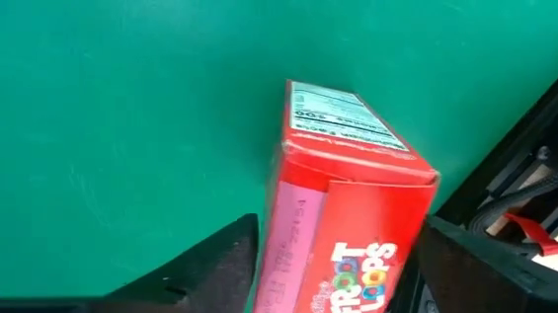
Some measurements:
Query: What lateral and vertical jog brings the TCP onto the line toward the red box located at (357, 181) in cm? Leave out the unit. Count right and up as positive.
Result: 0, 3
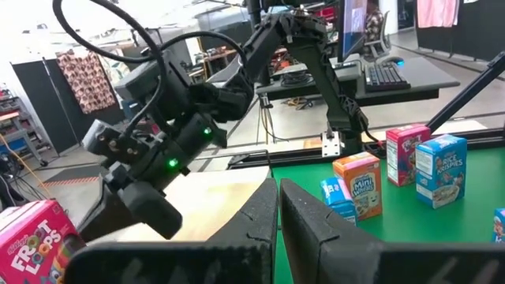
Query: What lateral and vertical jog brings the TCP onto the line toward the pink-red box located at (41, 241) in cm? Leave out the unit. Count right and up as positive.
Result: -20, -10
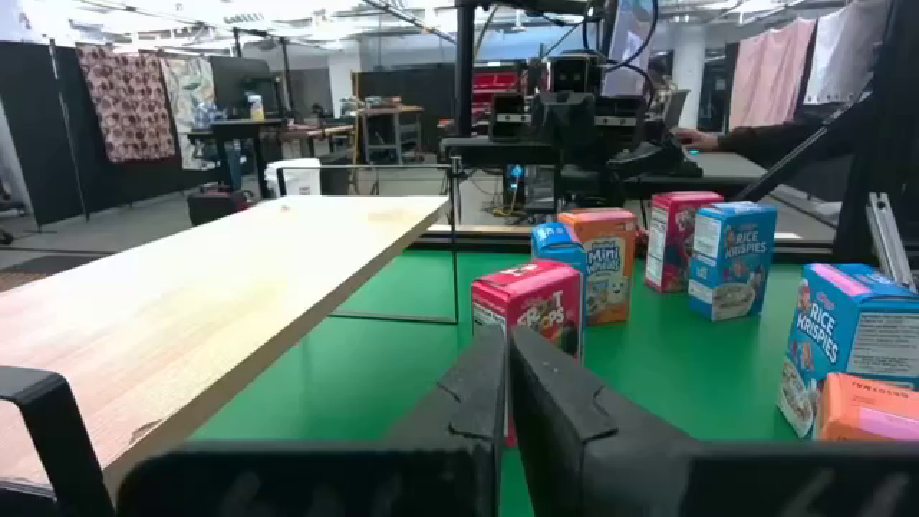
Query: What lateral and vertical jog brings the TCP onto the line toward the orange box located at (869, 410) in cm? Leave out the unit. Count right and up as positive.
Result: 15, -6
